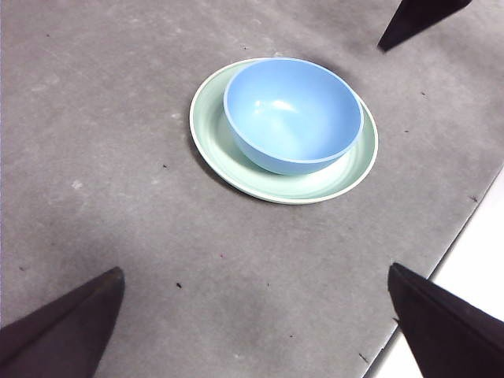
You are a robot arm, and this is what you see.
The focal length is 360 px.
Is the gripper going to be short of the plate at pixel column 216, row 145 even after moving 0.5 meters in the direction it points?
No

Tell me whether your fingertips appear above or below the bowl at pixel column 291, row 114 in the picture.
Below

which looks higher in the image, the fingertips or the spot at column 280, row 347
The fingertips

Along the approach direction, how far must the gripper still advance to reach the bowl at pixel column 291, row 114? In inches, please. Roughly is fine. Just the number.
12

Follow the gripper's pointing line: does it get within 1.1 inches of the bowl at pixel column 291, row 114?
No

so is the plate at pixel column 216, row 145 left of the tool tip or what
Yes

